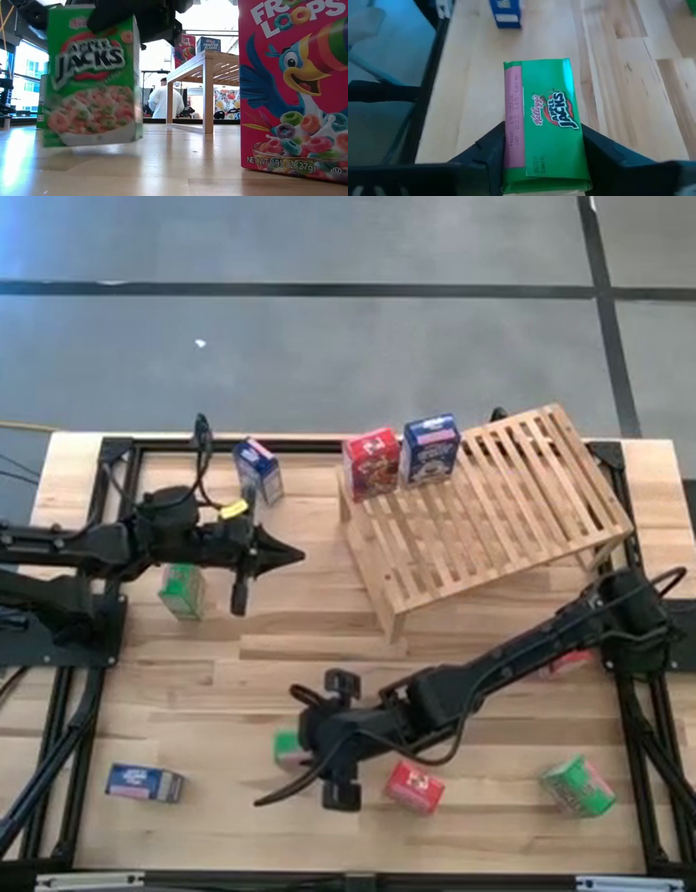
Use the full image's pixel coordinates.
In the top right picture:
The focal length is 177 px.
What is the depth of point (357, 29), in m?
0.334
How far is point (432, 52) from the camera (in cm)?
28.7
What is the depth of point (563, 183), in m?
0.077
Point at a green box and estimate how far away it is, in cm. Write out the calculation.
Location: (545, 122)
Endpoints: (505, 127), (581, 124)
Size in the image = √((581 − 505)² + (127 − 124)²) = 76 px
Actual size ≈ 3.6 cm
Distance = focal length × actual size ÷ size in the image = 177 × 3.6 ÷ 76 = 8.4 cm
